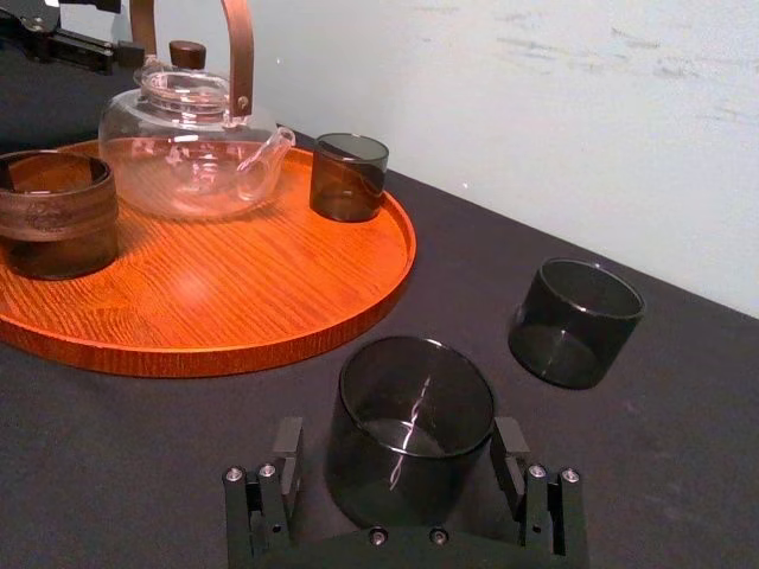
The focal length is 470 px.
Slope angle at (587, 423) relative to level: 0°
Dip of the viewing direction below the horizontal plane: 33°
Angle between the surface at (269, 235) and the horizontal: 0°
